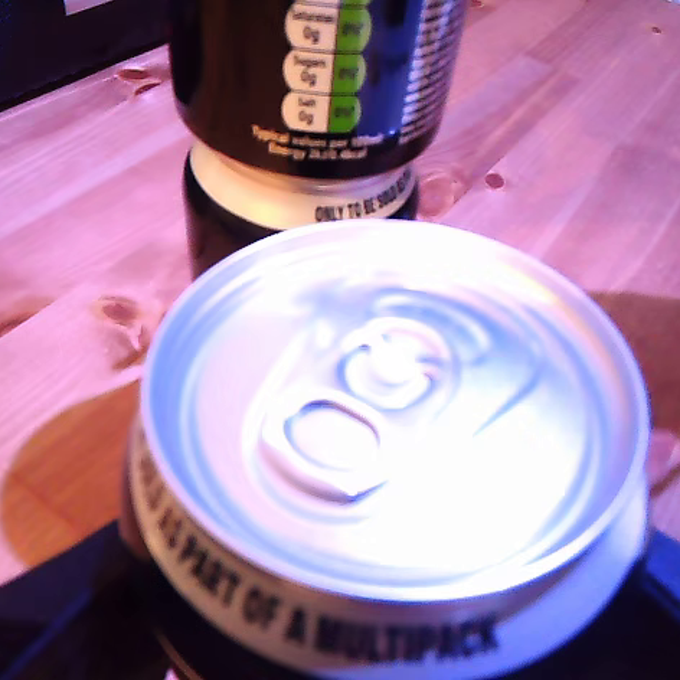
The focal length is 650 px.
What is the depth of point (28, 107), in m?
0.35
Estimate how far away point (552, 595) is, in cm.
6.6
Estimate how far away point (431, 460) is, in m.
0.08
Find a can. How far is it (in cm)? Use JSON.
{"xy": [307, 82], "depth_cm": 12.7}
